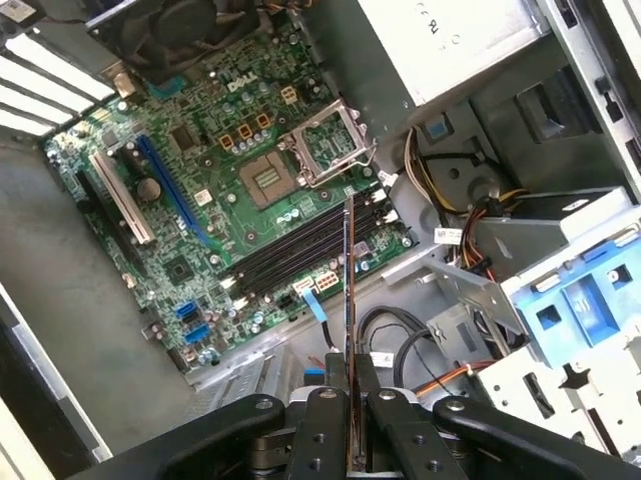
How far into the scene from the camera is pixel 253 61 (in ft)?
1.13

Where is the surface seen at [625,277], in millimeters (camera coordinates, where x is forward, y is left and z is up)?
(209, -163, -18)

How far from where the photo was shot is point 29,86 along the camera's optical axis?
27.4cm

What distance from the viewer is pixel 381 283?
0.38m

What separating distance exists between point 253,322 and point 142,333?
9.6cm

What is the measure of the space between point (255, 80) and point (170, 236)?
156 millimetres

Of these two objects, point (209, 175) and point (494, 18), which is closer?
point (494, 18)

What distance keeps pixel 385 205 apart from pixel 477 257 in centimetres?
9.3

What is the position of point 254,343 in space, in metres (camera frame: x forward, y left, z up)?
(0.370, 0.062, -0.093)

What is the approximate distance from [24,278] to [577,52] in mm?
350

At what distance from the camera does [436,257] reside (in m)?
0.36

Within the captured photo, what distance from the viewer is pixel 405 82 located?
0.21 metres

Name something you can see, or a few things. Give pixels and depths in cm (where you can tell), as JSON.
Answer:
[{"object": "processor socket", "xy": [262, 180], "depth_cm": 35.0}, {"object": "green motherboard", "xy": [201, 200], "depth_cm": 35.1}, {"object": "ram", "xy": [350, 290]}]

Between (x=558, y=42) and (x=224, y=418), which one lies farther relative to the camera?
(x=558, y=42)

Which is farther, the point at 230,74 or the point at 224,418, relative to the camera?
the point at 230,74

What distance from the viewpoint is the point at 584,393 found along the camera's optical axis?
216 mm

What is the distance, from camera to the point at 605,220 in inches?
8.43

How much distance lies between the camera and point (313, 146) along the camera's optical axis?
0.35 meters
